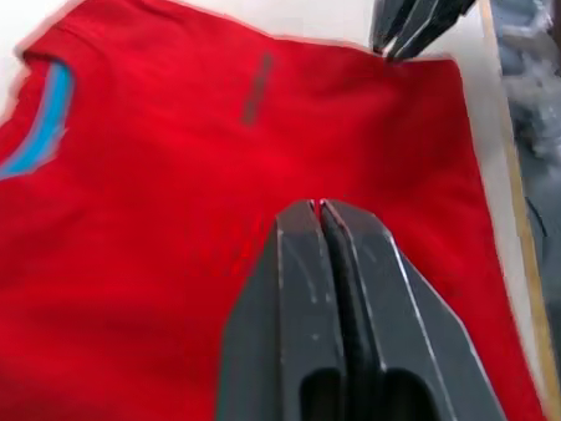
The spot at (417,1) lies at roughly 0.192 meters from the camera.
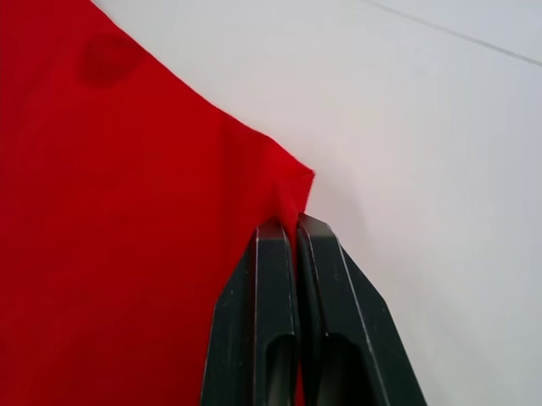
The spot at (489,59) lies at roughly 0.171 meters from the camera.
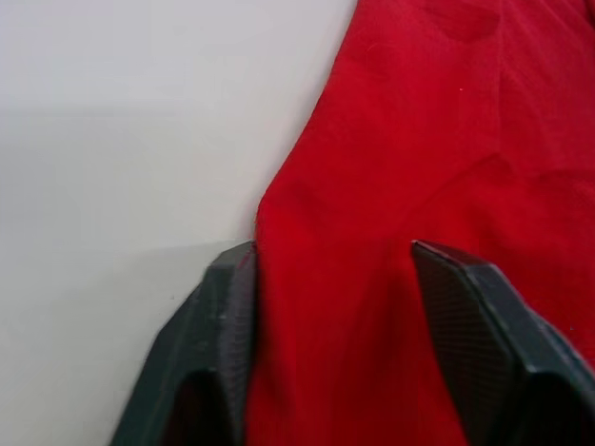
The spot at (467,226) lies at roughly 0.119 meters from the camera.
